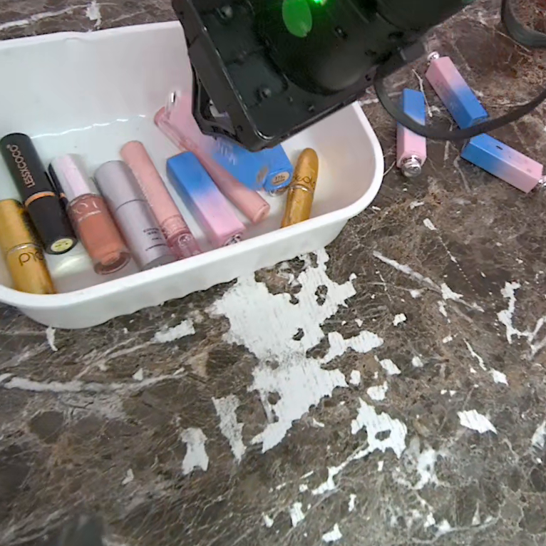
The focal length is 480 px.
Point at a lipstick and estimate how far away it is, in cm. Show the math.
Position in the image: (35, 188)
Edge pixels: (12, 133), (63, 252)
Span in the image = √((63 - 12)² + (252 - 133)²) = 129 px
True span ≈ 8.3 cm
Distance = focal length × true span / span in the image = 480 × 8.3 / 129 = 30.9 cm
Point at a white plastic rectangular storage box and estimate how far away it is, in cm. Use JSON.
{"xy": [78, 90], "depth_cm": 32.0}
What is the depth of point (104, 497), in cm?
25.2
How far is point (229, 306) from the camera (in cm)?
31.6
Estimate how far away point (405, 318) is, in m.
0.345
